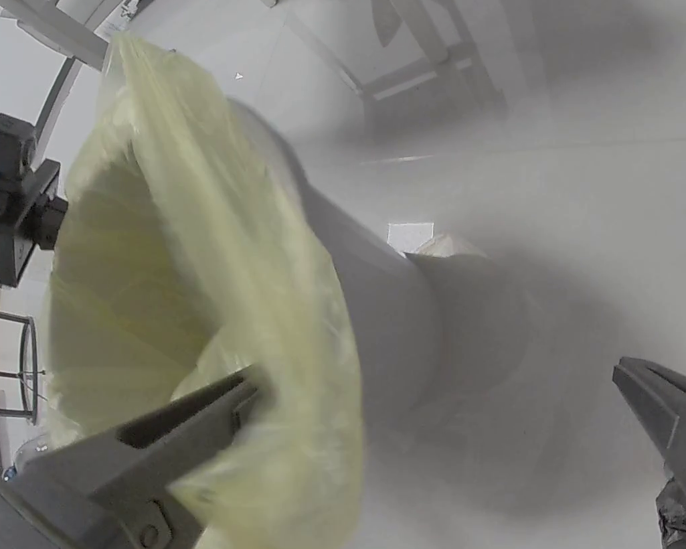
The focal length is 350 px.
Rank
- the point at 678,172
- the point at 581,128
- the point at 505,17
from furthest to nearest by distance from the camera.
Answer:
the point at 505,17 → the point at 581,128 → the point at 678,172

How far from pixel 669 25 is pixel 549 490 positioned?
18.60 inches

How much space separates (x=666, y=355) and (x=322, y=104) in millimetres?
499

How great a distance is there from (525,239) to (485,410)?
15.7cm

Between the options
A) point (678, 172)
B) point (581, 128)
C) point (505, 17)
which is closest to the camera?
point (678, 172)

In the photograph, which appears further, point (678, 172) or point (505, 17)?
point (505, 17)

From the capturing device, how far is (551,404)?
25.0cm

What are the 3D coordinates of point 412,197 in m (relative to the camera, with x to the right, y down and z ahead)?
(0.071, -0.079, 0.352)

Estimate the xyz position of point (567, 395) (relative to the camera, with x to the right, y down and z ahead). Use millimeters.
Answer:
(173, 109, 243)

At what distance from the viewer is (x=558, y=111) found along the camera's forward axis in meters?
0.26

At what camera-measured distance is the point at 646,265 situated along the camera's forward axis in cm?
20.9

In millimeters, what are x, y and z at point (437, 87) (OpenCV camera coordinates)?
(101, -214, 349)

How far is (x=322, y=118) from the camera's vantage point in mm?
455

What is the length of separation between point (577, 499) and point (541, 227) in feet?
0.79

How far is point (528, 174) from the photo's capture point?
0.28 m

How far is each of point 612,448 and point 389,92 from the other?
1.454 ft

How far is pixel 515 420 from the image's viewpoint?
0.27 m

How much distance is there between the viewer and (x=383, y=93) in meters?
0.40

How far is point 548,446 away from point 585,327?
0.349 ft

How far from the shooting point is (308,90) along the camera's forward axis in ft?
1.59

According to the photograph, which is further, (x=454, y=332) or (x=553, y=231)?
(x=454, y=332)

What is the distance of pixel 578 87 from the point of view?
24.9 centimetres

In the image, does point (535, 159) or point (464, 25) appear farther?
point (464, 25)
